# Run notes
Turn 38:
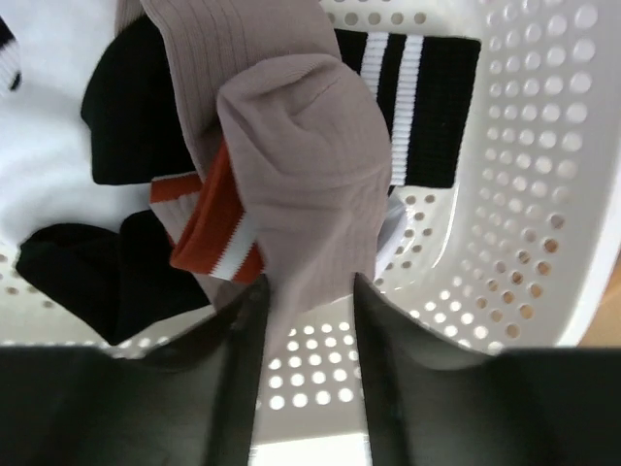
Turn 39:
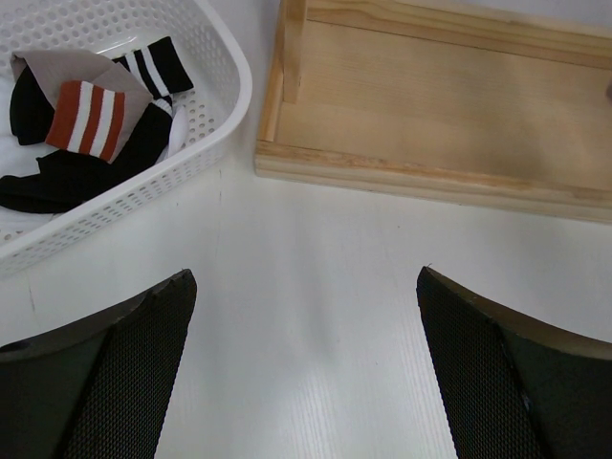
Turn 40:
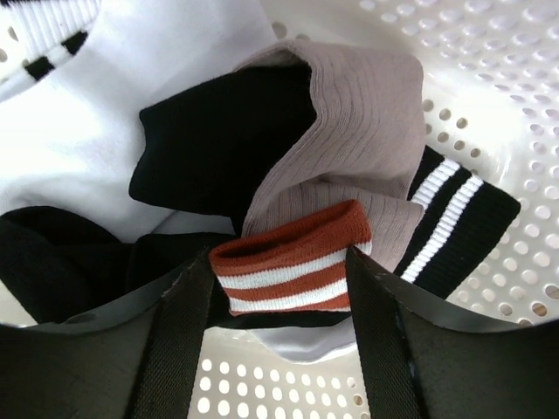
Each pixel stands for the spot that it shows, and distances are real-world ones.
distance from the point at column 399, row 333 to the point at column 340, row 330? 13.1 centimeters
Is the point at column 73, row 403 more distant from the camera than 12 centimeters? no
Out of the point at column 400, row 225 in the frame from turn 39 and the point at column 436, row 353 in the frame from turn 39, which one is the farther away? the point at column 400, row 225 in the frame from turn 39
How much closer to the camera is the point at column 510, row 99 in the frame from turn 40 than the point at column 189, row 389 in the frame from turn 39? 18.6 centimeters
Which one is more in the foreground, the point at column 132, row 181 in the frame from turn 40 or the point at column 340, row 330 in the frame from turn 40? the point at column 132, row 181 in the frame from turn 40
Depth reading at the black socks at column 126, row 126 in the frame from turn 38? 16.4 centimeters
